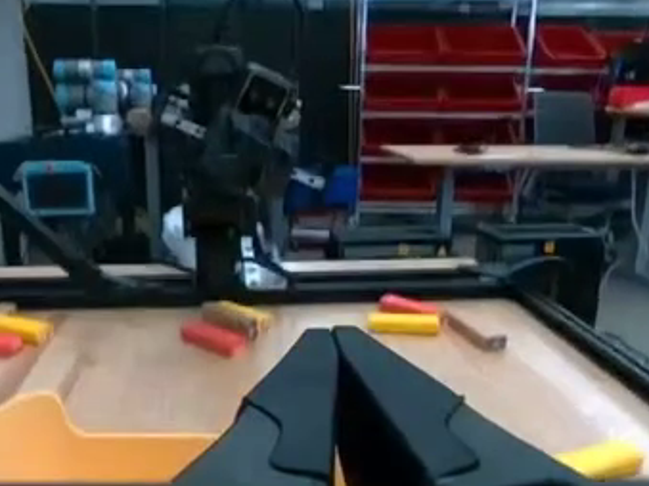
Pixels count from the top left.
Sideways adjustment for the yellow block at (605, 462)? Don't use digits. twenty-one centimetres to the right
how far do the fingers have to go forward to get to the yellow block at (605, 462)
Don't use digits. twenty-four centimetres
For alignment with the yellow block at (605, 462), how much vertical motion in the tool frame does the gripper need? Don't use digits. twenty-two centimetres down
